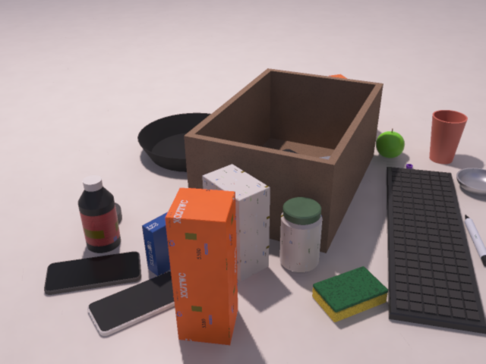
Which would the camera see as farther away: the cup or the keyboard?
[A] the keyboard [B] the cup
B

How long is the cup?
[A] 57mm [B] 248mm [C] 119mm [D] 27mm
C

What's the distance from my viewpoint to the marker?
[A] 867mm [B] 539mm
A

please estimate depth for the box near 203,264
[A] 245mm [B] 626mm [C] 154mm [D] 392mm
B

